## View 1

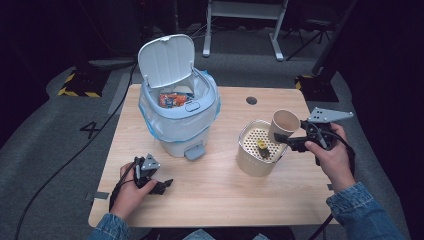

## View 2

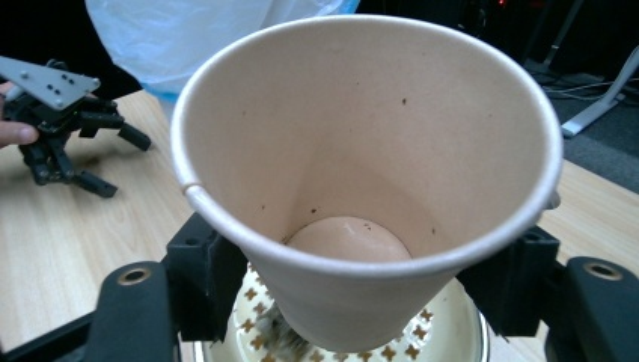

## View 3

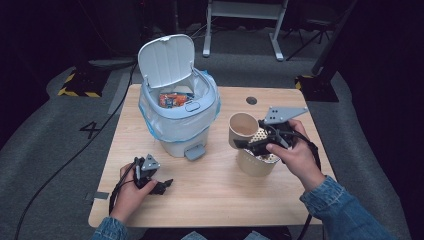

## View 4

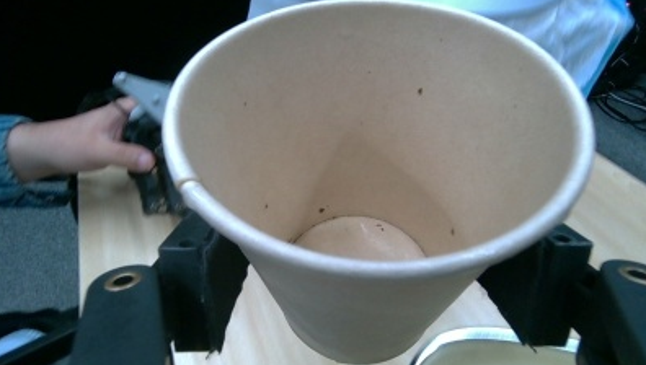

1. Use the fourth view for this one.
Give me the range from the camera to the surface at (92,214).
Approx. 0.388 meters
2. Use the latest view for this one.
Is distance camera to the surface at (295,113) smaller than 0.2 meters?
Yes
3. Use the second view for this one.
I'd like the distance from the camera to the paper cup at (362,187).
Approx. 0.146 meters
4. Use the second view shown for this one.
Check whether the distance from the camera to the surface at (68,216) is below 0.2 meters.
No
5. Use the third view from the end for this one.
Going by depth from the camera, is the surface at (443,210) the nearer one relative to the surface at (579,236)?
Yes
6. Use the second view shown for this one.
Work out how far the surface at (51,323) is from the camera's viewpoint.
Approx. 0.286 meters
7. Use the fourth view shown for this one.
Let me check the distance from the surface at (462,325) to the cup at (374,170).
Approx. 0.235 meters
